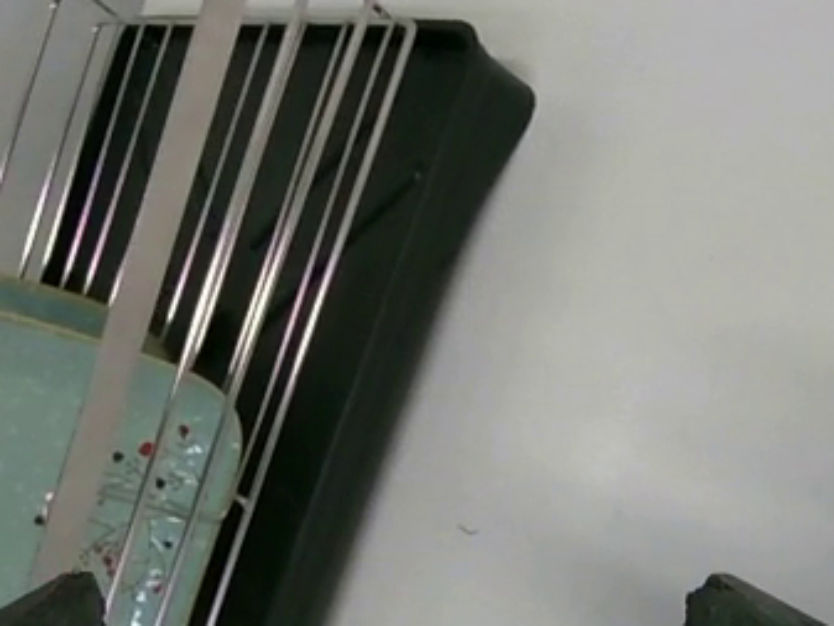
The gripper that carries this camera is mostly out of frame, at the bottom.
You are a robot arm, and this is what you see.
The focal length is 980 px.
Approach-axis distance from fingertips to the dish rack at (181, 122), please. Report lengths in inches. 7.4
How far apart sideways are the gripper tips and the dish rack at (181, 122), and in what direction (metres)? 0.065 left
